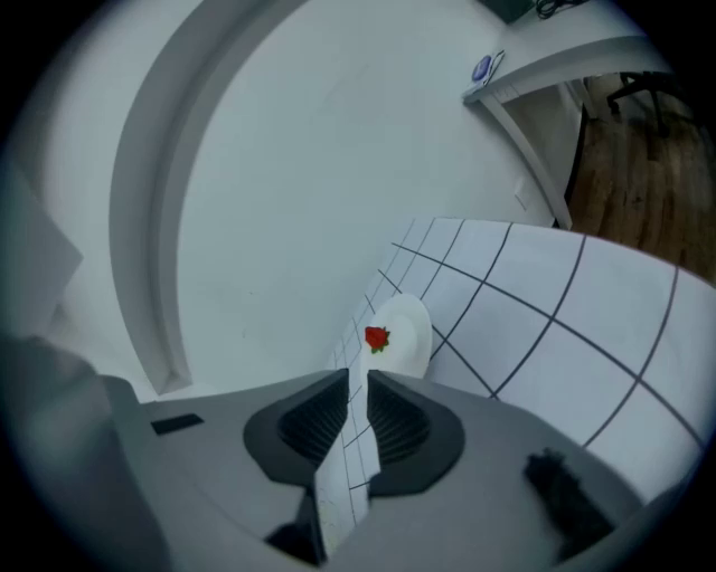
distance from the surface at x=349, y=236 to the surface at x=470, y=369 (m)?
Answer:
0.360
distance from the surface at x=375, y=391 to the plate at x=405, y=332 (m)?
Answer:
0.148
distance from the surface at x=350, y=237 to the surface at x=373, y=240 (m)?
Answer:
0.057
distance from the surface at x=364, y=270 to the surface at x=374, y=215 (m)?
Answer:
0.145
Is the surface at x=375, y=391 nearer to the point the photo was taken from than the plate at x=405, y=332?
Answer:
yes
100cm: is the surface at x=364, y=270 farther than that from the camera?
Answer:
no
